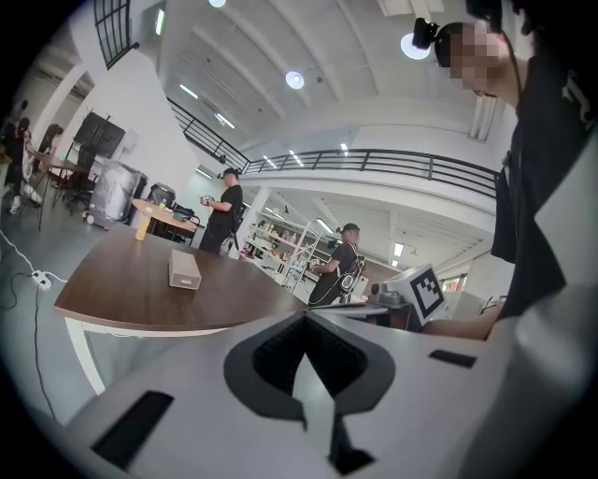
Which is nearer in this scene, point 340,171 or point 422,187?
point 422,187

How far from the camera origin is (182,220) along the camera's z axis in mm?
1590

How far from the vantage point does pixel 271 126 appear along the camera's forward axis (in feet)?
17.904

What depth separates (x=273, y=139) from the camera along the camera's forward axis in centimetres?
556.5

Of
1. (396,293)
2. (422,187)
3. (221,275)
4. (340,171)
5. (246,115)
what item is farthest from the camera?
(246,115)

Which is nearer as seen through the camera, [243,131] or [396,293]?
[396,293]

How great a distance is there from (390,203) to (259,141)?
23.176 feet

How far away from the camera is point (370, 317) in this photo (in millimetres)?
153

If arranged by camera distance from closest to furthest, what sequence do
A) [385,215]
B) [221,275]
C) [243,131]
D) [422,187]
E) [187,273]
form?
[187,273] < [221,275] < [422,187] < [385,215] < [243,131]

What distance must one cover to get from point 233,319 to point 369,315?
51.2 centimetres

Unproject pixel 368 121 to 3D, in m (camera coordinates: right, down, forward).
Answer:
(1.828, -3.256, 2.953)

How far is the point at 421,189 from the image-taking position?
63.62 inches

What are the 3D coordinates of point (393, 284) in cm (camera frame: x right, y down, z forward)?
(13.9, 6.6, 18.5)

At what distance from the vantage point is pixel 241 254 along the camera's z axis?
3.652 meters

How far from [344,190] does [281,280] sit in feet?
6.689

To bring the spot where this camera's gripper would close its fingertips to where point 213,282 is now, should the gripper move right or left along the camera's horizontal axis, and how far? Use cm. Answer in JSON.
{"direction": "left", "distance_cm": 46.5}

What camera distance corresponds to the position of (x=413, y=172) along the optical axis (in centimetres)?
200.8

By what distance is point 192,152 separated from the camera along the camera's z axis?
2802 mm

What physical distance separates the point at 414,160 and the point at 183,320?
3502 millimetres

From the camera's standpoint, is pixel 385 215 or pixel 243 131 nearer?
pixel 385 215

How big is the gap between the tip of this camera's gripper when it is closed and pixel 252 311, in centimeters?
60.5

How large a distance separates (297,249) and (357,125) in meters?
3.835

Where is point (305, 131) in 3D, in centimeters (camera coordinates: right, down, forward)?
(13.7, -399.3, 441.4)

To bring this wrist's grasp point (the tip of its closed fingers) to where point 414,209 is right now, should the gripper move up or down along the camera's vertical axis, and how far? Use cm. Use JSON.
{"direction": "up", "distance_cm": 51.5}

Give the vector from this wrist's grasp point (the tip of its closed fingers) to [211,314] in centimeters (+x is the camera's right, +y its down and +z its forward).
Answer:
(-33.1, 21.4, 31.7)

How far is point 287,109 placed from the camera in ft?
14.384

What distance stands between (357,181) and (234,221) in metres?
2.096
